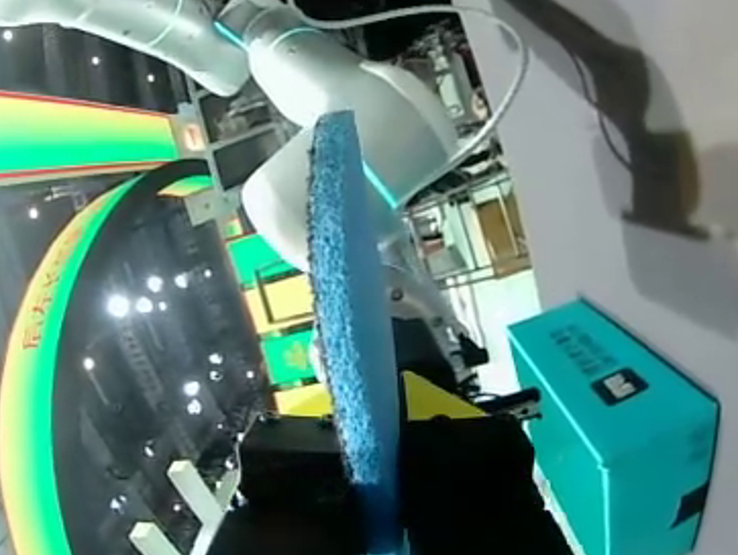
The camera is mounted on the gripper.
The surface at column 62, row 264 lies at roughly 396 cm from the camera.
Seen from the camera, of the surface at column 100, row 502 and the surface at column 518, row 25 the further one is the surface at column 100, row 502.
The distance between the lens and the surface at column 547, row 115 is 56 cm.
Along the camera's viewing axis, the surface at column 76, row 60 is 448 cm out.
